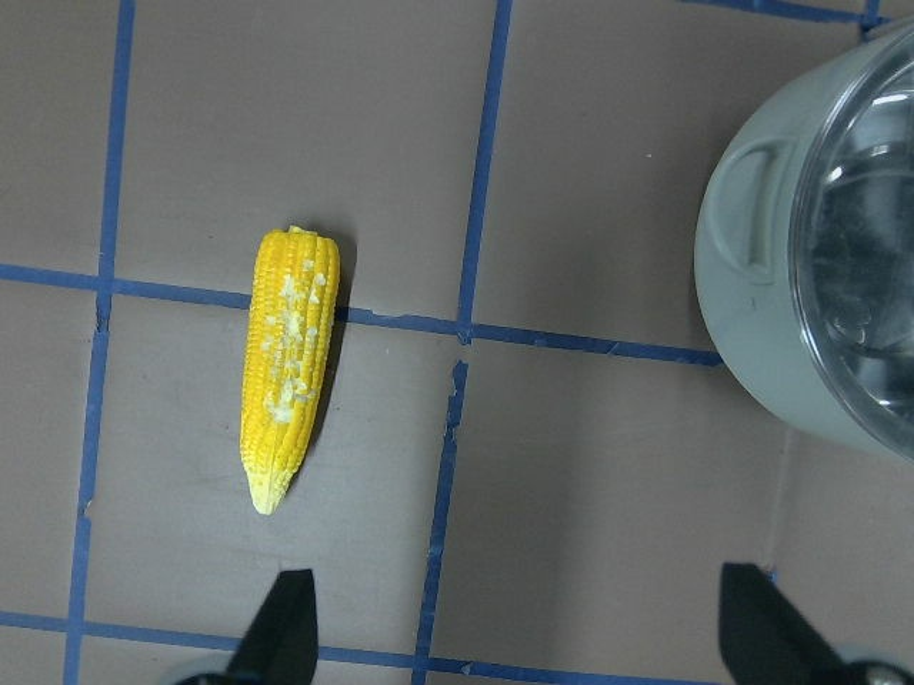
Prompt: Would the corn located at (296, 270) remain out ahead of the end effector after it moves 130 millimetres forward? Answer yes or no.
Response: yes

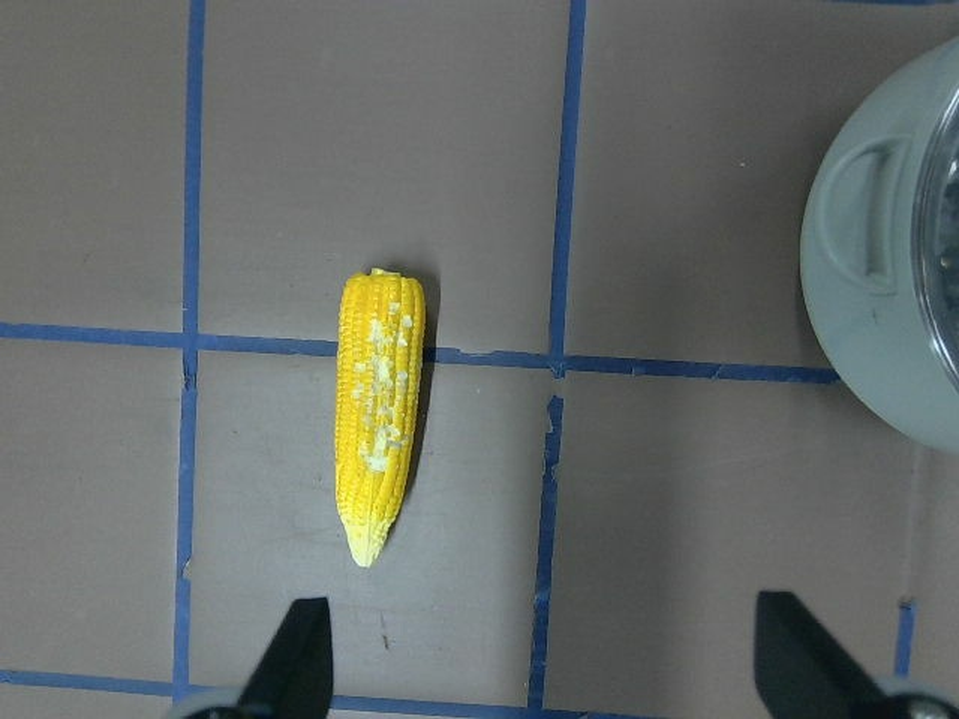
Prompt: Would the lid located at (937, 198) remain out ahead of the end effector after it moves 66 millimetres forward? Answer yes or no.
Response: yes

